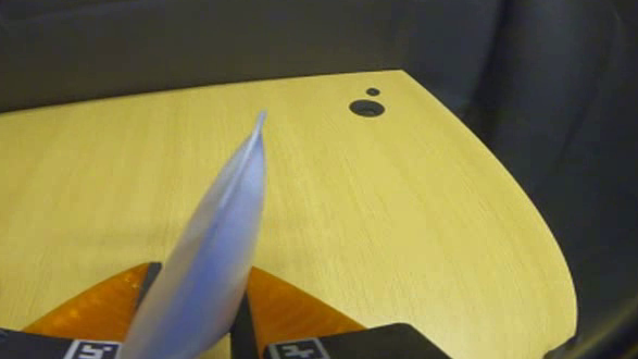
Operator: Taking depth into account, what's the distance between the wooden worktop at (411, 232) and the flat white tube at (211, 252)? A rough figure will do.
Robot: 29 cm
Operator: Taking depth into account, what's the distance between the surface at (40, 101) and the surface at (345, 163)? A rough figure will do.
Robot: 54 cm
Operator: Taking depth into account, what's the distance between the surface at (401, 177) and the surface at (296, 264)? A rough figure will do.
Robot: 19 cm
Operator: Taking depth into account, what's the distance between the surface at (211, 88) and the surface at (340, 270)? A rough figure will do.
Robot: 41 cm
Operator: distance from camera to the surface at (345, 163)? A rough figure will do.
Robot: 42 cm
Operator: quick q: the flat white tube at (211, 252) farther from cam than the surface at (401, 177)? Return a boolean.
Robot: false
